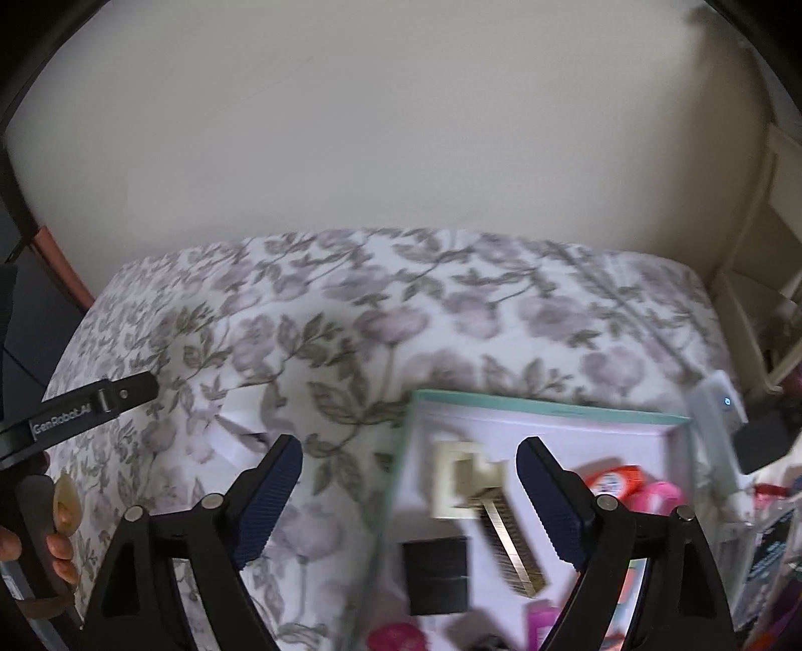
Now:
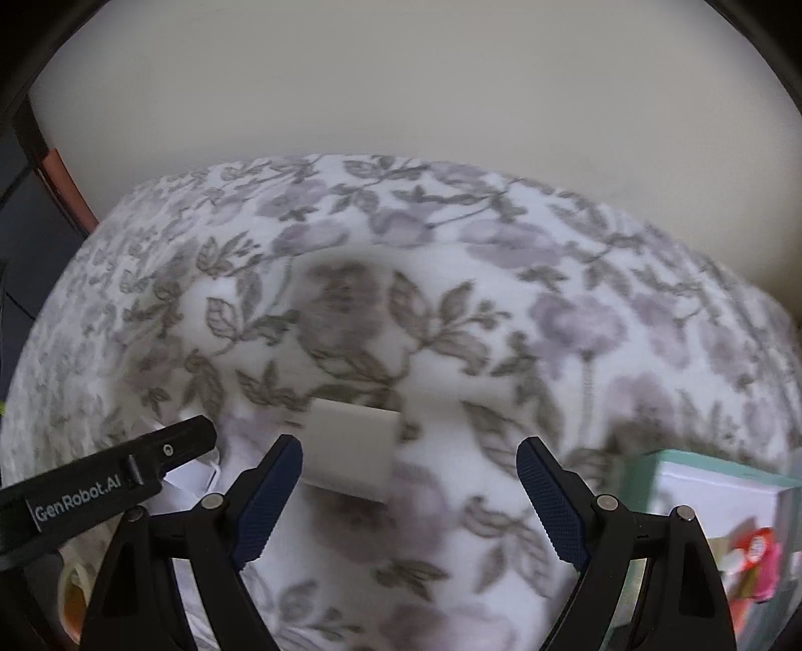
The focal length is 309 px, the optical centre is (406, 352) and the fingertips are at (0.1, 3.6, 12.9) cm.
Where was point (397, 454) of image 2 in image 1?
[274, 414]
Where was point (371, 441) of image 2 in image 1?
[254, 404]
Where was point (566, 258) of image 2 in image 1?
[393, 282]
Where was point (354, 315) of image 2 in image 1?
[259, 344]
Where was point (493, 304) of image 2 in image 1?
[334, 324]
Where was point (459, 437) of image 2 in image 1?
[306, 401]
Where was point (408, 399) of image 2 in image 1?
[282, 384]
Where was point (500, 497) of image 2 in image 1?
[328, 433]
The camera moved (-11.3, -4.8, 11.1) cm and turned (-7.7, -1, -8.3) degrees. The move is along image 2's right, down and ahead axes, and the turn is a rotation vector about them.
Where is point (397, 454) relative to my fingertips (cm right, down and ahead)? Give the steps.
In image 1: (274, 414)
Lens distortion: too large to triangulate
Depth ~ 14.9 cm
Right of the camera ~ -0.5 cm
Down from the camera ~ 5.1 cm
From the fingertips = (right, down, depth) - fingertips = (-0.5, 5.1, 14.9) - (0.1, 3.6, 12.9) = (-0.6, 1.5, 2.0) cm
If I closed now, would that point be between the fingertips? no
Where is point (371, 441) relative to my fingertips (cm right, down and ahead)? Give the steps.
In image 1: (254, 404)
Lens distortion: too large to triangulate
Depth ~ 12.5 cm
Right of the camera = (x - centre x) * depth / focal length = (371 - 406) * 12.5 / 309 = -1.4 cm
Down from the camera = (y - centre y) * depth / focal length = (441 - 352) * 12.5 / 309 = 3.6 cm
From the fingertips = (right, down, depth) - fingertips = (-1.4, 3.6, 12.5) - (0.1, 3.6, 12.9) = (-1.5, 0.0, -0.4) cm
If I closed now, would that point be between the fingertips? yes
